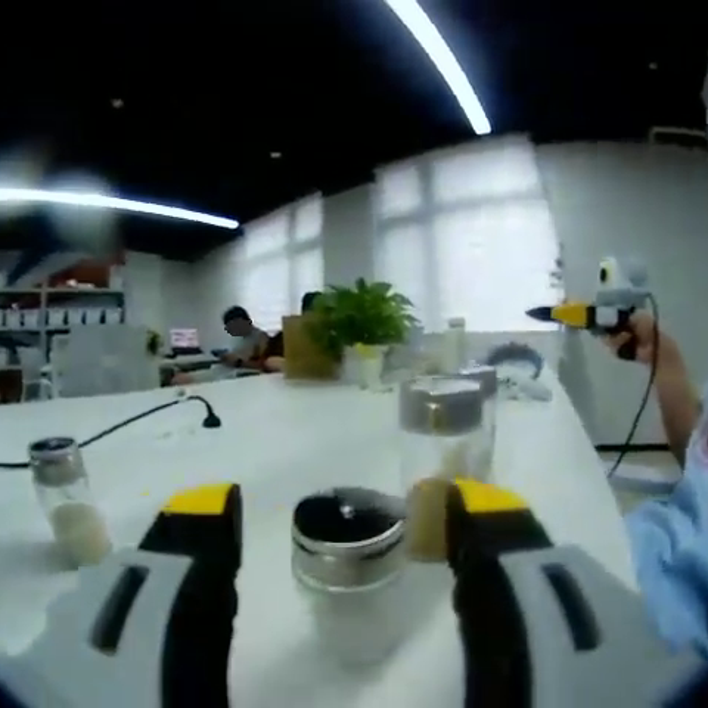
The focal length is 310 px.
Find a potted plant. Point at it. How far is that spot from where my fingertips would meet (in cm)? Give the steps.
Where the fingertips would meet: at (339, 467), depth ≈ 12.4 cm
Potted plant: at (362, 317), depth ≈ 102.4 cm
Ahead = object depth - fingertip depth = 102.4 - 12.4 = 90.0 cm
Right of the fingertips ≈ 5.9 cm
Down from the fingertips ≈ -15.6 cm
Distance = √(ahead² + right² + down²) = √(90.0² + 5.9² + (-15.6)²) = 91.5 cm
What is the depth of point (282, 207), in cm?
371.6
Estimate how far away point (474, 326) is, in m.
2.381
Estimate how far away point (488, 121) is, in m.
1.979
